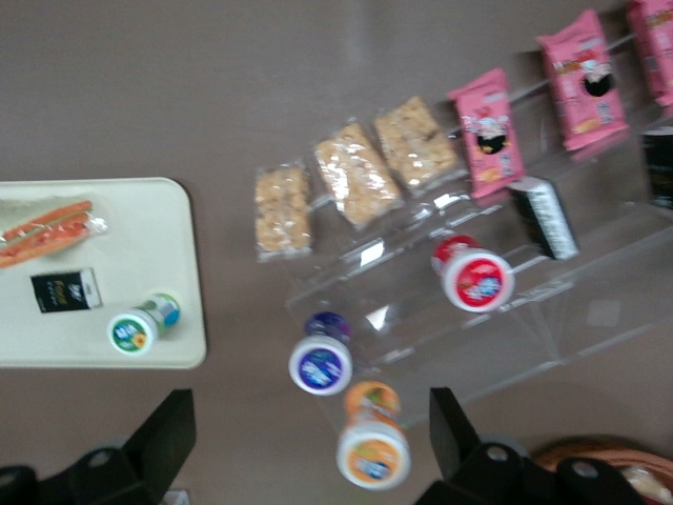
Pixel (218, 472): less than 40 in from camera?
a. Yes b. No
a.

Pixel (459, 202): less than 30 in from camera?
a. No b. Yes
b.

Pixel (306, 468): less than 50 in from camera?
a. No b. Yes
b.

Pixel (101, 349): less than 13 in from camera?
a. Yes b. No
b.

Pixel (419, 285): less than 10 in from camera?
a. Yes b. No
b.

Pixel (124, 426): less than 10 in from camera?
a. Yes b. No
b.

